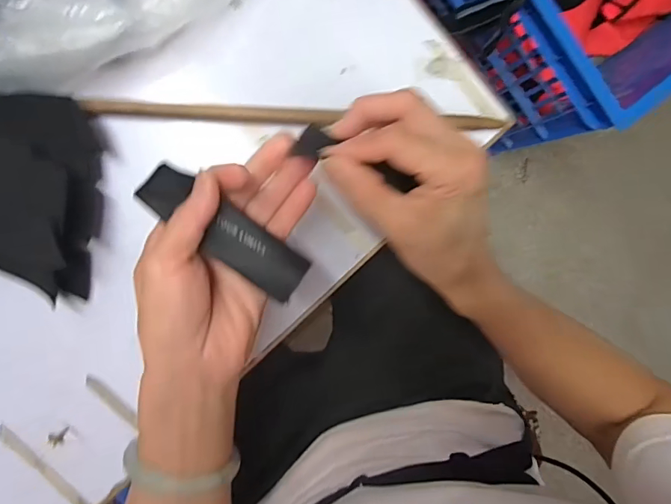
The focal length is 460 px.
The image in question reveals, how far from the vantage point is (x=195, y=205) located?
0.246 meters

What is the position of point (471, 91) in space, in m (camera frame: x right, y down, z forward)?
(0.110, -0.129, 0.364)

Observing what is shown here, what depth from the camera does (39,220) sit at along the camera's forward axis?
0.287 m

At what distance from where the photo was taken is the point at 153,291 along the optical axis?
23.8cm

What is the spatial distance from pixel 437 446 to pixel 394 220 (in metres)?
0.239

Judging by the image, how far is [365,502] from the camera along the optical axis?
331 mm

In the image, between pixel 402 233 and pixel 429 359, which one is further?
pixel 429 359

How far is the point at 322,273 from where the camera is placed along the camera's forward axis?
1.203 ft

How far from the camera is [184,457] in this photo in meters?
0.259

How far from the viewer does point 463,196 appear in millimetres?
230

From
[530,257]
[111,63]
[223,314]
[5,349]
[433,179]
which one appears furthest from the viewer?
[530,257]

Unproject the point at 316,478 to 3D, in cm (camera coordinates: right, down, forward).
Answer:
(-1.6, 19.2, 39.2)

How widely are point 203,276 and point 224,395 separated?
0.235 ft

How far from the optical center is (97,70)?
315mm

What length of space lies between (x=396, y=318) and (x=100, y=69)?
303 millimetres

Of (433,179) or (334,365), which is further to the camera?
(334,365)

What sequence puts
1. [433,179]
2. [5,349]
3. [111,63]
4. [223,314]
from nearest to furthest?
1. [433,179]
2. [223,314]
3. [111,63]
4. [5,349]

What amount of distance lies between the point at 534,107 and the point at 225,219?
77.0cm

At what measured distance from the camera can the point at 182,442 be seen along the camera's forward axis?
257 millimetres

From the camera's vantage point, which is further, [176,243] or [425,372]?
[425,372]

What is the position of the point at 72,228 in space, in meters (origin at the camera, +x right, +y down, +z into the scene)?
(-0.177, -0.016, 0.308)

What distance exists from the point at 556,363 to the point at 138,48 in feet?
1.188

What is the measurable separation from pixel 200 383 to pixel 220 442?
4.8cm
